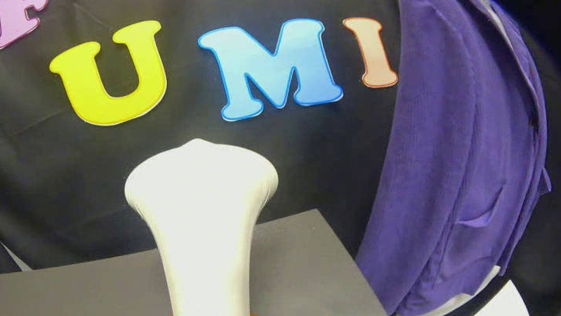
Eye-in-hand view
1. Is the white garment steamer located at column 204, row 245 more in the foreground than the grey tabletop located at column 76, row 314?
Yes.
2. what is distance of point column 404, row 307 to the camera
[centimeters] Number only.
30.7
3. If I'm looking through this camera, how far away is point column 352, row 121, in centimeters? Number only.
79.4
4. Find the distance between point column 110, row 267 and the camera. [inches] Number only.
9.0
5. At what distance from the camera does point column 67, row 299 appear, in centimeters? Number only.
17.2
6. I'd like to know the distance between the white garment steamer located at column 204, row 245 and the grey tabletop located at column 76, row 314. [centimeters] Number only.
23.3
